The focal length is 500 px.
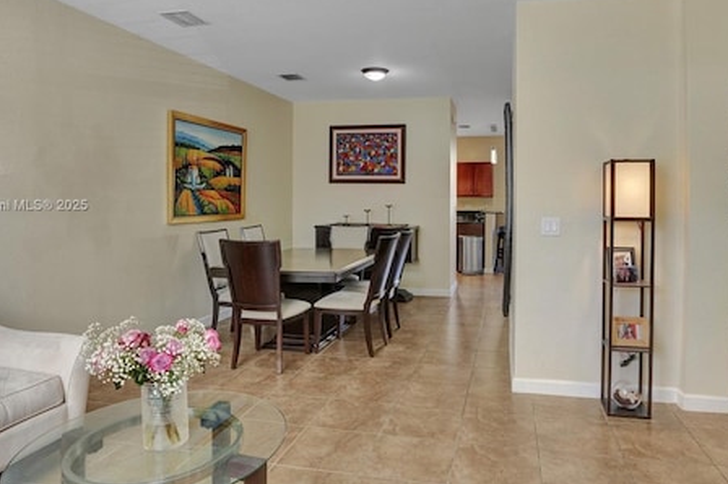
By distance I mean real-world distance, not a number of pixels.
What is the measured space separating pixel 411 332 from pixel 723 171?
3027 millimetres

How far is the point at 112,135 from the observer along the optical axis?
402 centimetres

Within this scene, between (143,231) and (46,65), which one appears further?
(143,231)

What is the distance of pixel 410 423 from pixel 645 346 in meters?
1.49

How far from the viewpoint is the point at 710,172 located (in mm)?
2914

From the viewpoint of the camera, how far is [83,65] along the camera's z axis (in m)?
3.70

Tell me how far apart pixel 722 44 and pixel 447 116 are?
3750 millimetres

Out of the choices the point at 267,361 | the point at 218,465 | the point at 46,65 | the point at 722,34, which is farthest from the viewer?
the point at 267,361

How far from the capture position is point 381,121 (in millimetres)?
6703

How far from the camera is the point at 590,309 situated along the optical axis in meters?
3.30

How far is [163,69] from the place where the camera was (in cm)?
449

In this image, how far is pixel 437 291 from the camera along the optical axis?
22.1ft

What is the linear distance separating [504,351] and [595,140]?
2.02 meters

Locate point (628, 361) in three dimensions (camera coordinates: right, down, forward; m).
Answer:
(1.70, 0.76, 3.17)

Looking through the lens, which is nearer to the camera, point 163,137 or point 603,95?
point 603,95

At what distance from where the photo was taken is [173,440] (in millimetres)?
1884

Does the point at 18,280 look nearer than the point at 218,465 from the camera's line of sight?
No

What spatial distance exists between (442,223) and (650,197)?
3778 mm

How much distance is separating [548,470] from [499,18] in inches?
117

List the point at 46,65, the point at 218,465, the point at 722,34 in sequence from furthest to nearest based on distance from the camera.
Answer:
the point at 46,65
the point at 722,34
the point at 218,465

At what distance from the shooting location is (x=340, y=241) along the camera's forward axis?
235 inches

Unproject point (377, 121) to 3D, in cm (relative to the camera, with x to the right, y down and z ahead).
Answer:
(20, -165, 672)

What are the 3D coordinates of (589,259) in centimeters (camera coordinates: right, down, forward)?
(151, 11, 327)
